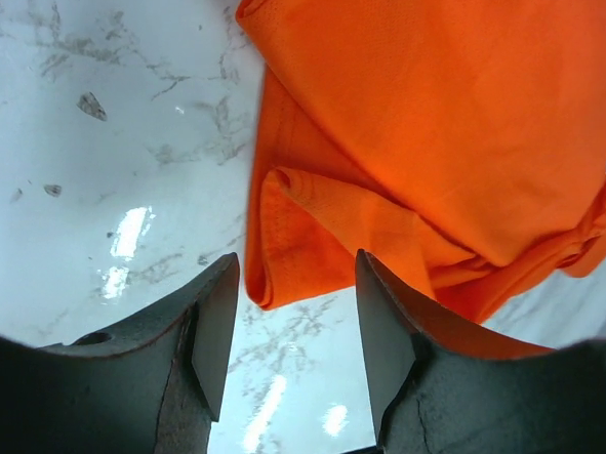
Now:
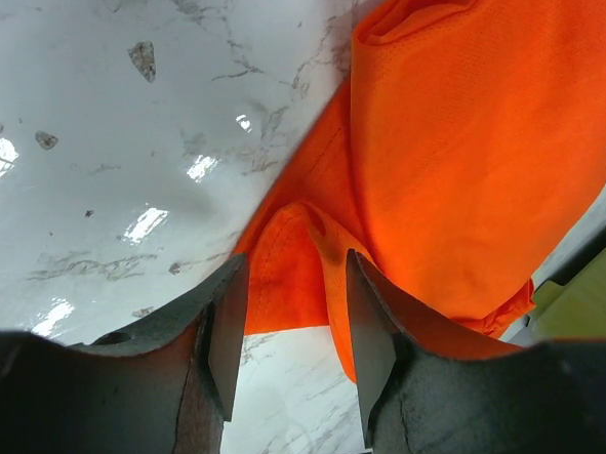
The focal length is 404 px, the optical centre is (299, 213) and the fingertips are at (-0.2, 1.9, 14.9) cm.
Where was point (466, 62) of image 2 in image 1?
out of view
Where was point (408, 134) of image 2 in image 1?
[349, 73]
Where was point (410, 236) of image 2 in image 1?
[414, 164]
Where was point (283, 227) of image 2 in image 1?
[277, 196]
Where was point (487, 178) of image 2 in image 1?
[478, 81]
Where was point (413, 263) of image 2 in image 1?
[438, 191]
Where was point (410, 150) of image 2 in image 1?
[362, 86]
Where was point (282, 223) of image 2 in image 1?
[274, 194]
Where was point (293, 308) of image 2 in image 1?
[332, 268]
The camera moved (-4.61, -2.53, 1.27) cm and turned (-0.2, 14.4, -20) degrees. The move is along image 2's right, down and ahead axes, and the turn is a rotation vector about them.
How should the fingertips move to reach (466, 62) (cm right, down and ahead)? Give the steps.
Same point in image 1: out of view, so can't triangulate
Depth ≈ 15.4 cm
Right of the camera = (x − centre x) × depth ÷ focal length = (466 − 299) × 15.4 ÷ 404 = 6.4 cm
Down from the camera = (y − centre y) × depth ÷ focal length = (62 − 213) × 15.4 ÷ 404 = -5.8 cm
From the fingertips = (right, down, depth) − fingertips = (6.4, -5.8, 15.4) − (-0.2, 1.9, 14.9) = (6.6, -7.7, 0.5) cm
Between the fingers? no
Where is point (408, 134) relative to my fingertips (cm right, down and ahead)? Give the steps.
Same point in image 1: (349, 73)
Lens distortion: small
Corrected for the turn = (349, 73) rotated by (0.2, -14.4, 20) degrees = (294, 81)
Disparity in x = 294 − 408 = -114 px
Pixels from centre = 294 − 299 = -5 px
Depth = (focal length × move right − pixels from centre × move ahead) ÷ disparity = (404 × (-4.61) − (-5) × 1.27) ÷ (-114) = (-1862.44 − (-6.35)) ÷ (-114) = -1856.09 ÷ (-114) = 16.3 cm
Right of the camera = (x − centre x) × depth ÷ focal length = (408 − 299) × 16.3 ÷ 404 = 4.4 cm
Down from the camera = (y − centre y) × depth ÷ focal length = (134 − 213) × 16.3 ÷ 404 = -3.2 cm
From the fingertips = (right, down, depth) − fingertips = (4.4, -3.2, 16.3) − (-0.2, 1.9, 14.9) = (4.6, -5.1, 1.4) cm
Between the fingers? no
